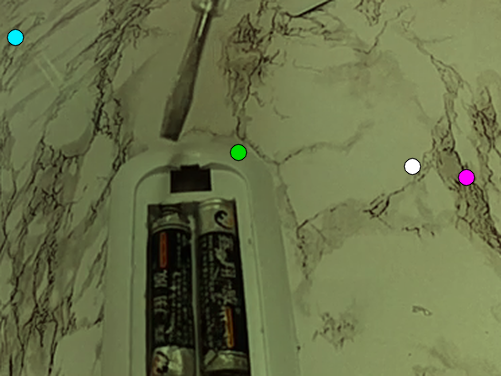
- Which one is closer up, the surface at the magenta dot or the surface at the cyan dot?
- The surface at the magenta dot
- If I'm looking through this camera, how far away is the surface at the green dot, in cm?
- 12.6 centimeters
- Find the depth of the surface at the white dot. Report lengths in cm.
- 21.1 centimeters
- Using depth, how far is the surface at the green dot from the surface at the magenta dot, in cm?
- 12.8 centimeters
